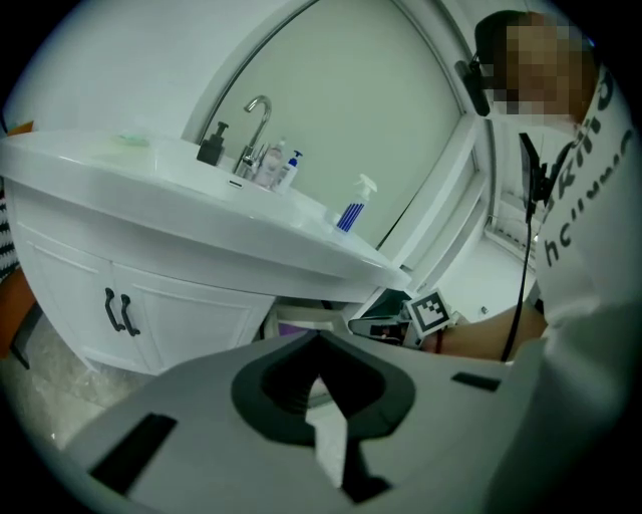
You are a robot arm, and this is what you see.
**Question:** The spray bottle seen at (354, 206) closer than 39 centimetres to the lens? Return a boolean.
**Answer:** false

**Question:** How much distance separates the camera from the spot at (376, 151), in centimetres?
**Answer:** approximately 85 centimetres

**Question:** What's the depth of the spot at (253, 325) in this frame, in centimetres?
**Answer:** approximately 30 centimetres

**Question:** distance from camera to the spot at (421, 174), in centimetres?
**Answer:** approximately 112 centimetres

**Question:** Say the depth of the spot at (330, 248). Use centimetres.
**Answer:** approximately 21 centimetres

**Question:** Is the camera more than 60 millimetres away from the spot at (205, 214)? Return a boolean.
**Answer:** true

